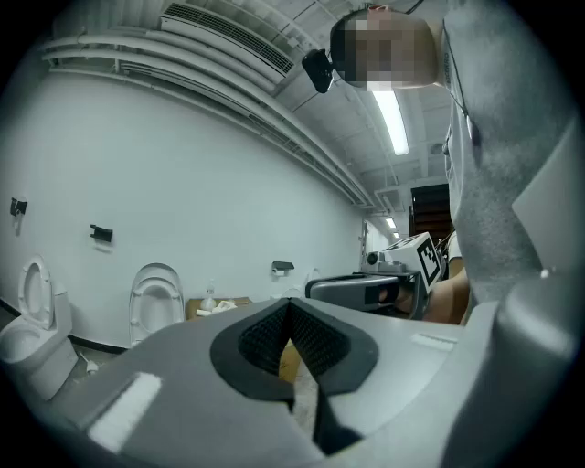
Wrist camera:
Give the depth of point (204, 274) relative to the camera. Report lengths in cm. 102.3 centimetres.
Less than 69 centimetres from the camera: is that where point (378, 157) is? No.
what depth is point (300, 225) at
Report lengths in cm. 172.3 centimetres.
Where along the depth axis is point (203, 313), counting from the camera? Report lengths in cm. 76.1 centimetres.
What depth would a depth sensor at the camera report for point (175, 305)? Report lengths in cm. 68.7 centimetres.
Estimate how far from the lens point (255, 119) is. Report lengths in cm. 122.4 centimetres.
